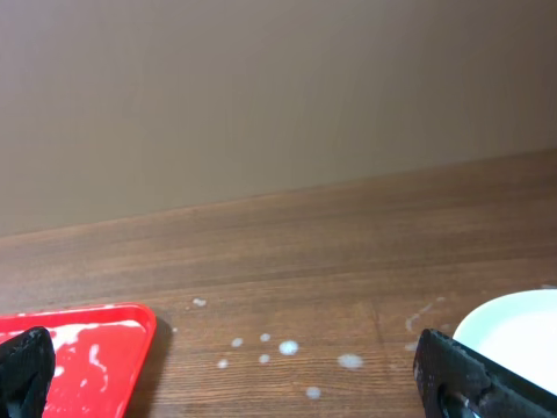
How much farther forward along the gripper's axis is the red tray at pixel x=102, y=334 than the fingertips, in millimeters?
233mm.
How much do the fingers need to go left or right to get in line with the red tray, in millimeters?
Left: 141mm.
